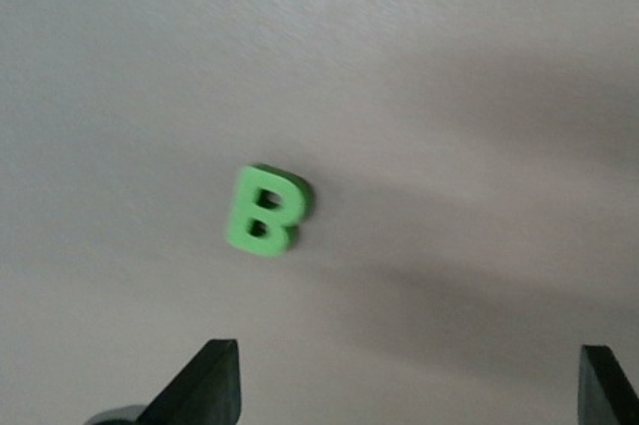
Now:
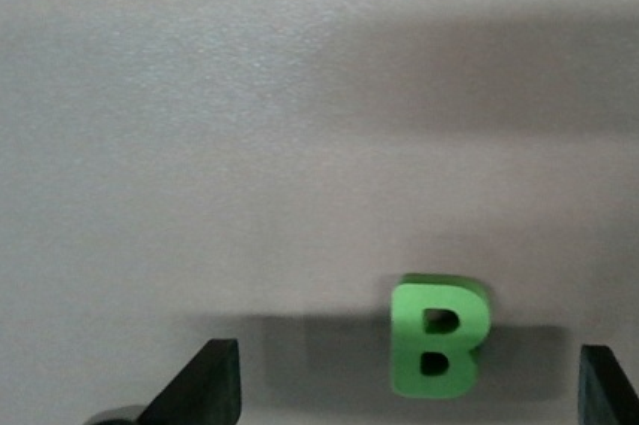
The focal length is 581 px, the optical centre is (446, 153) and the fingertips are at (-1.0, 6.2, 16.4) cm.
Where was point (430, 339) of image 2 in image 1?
[257, 209]
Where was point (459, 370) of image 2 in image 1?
[273, 238]
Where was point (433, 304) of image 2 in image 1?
[266, 187]
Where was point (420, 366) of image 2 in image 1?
[246, 226]
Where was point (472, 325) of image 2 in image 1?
[290, 209]
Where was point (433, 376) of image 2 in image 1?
[255, 237]
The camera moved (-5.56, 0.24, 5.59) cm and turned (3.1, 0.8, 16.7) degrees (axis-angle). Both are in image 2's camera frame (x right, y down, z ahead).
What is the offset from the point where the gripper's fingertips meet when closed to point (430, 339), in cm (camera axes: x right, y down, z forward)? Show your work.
Same point in image 1: (257, 209)
Lens distortion: small
With the camera's turn undone = (257, 209) rotated by (-3.1, -0.8, -16.7) degrees = (275, 295)
Shift in x = 275 - 430 = -155 px
Pixels from centre = 275 - 446 = -171 px
Depth = (focal length · move right - pixels from centre · move ahead) / shift = (581 · (-5.56) - (-171) · 5.59) / (-155) = (-3230.36 - (-955.89)) / (-155) = -2274.47 / (-155) = 14.7 cm
Right of the camera = (x - centre x) · depth / focal length = (430 - 446) · 14.7 / 581 = -0.4 cm
Down from the camera = (y - centre y) · depth / focal length = (339 - 153) · 14.7 / 581 = 4.7 cm
Offset = (right, down, depth) - fingertips = (-0.4, 4.7, 14.7) - (-1.0, 6.2, 16.4) = (0.6, -1.5, -1.7) cm
Between the fingers? maybe
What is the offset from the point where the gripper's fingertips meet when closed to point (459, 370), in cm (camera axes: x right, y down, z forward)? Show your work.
Same point in image 1: (273, 238)
Lens distortion: small
With the camera's turn undone = (273, 238) rotated by (-3.1, -0.8, -16.7) degrees = (299, 319)
Shift in x = 299 - 459 = -160 px
Pixels from centre = 299 - 446 = -147 px
Depth = (focal length · move right - pixels from centre · move ahead) / shift = (581 · (-5.56) - (-147) · 5.59) / (-160) = (-3230.36 - (-821.73)) / (-160) = -2408.63 / (-160) = 15.1 cm
Right of the camera = (x - centre x) · depth / focal length = (459 - 446) · 15.1 / 581 = 0.3 cm
Down from the camera = (y - centre y) · depth / focal length = (370 - 153) · 15.1 / 581 = 5.6 cm
Offset = (right, down, depth) - fingertips = (0.3, 5.6, 15.1) - (-1.0, 6.2, 16.4) = (1.3, -0.6, -1.3) cm
Between the fingers? yes
